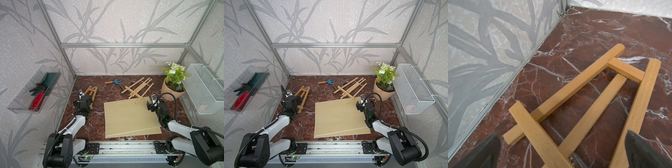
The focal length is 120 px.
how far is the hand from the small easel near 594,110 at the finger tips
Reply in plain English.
It's 12.8 cm.

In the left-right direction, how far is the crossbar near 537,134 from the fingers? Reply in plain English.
Roughly 3.4 cm left for the crossbar near 537,134.

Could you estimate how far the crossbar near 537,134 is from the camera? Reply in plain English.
Depth: 17.0 cm.

